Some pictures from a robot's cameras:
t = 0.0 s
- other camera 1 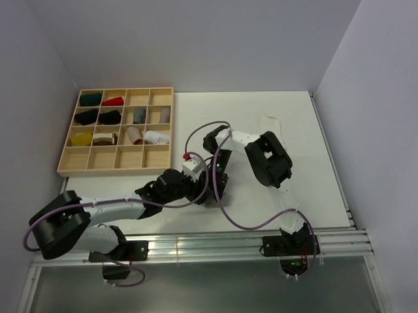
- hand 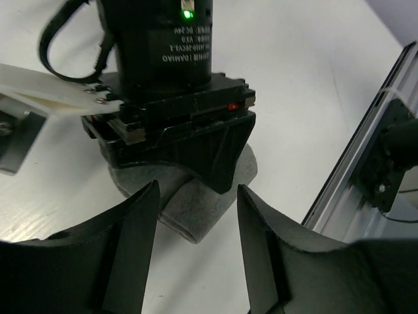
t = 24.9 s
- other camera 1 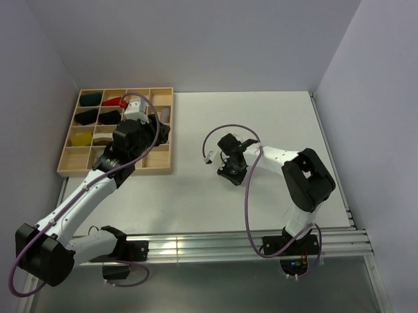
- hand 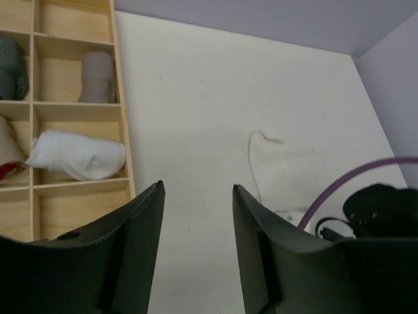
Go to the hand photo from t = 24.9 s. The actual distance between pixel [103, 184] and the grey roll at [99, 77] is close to 15.5 centimeters.
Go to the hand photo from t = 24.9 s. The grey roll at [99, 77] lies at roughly 36.4 centimeters from the camera.
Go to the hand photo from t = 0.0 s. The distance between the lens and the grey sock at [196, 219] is 21.3 centimeters.
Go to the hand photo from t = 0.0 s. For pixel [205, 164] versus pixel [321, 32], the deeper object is pixel [321, 32].
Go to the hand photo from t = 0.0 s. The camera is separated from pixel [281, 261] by 6.0 centimeters.
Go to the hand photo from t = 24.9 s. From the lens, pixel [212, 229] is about 40.4 centimeters away.
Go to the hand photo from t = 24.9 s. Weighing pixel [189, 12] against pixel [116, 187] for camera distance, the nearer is pixel [116, 187].
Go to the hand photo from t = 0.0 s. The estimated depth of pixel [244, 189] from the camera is 13.4 centimeters.
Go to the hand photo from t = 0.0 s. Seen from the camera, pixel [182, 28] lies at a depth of 12.4 centimeters.
